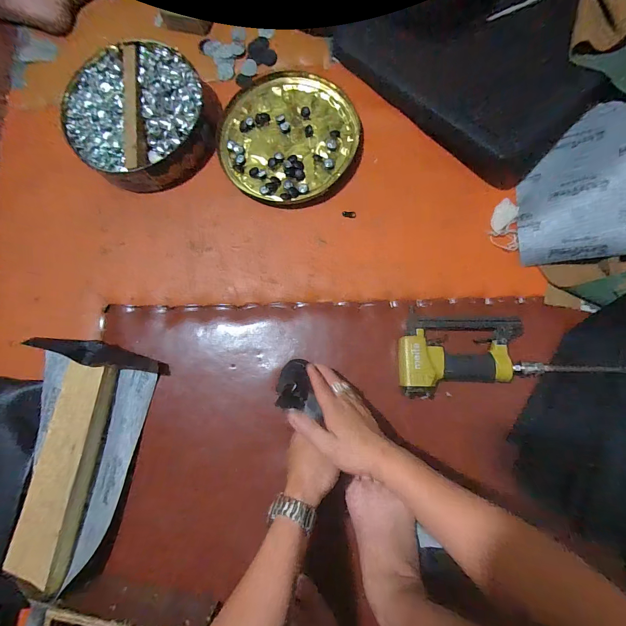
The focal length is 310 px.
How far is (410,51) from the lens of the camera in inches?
19.95

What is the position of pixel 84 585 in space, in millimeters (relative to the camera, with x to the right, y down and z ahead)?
(-339, 403, 466)

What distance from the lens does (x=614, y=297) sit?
1.621 ft

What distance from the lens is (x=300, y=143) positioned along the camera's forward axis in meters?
0.590

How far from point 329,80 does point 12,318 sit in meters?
0.768

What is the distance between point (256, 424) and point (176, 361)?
175mm

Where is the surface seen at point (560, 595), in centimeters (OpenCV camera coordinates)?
(18.6, 21.2, 23.7)

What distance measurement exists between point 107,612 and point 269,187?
71.1 centimetres

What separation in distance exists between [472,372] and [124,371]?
0.579 metres

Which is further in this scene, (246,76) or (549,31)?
(246,76)

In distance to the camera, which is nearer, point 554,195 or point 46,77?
point 554,195

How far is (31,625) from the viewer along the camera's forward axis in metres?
0.436

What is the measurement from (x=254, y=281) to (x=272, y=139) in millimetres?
274

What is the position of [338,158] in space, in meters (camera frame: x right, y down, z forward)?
(0.046, -0.282, 0.574)

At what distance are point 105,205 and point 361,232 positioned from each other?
0.496 m

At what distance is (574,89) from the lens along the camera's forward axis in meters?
0.503

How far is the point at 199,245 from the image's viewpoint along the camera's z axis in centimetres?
57.0

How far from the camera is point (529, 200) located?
0.534 m

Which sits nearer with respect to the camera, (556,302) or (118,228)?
(556,302)

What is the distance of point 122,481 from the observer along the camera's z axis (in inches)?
20.09

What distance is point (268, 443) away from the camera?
1.738 feet
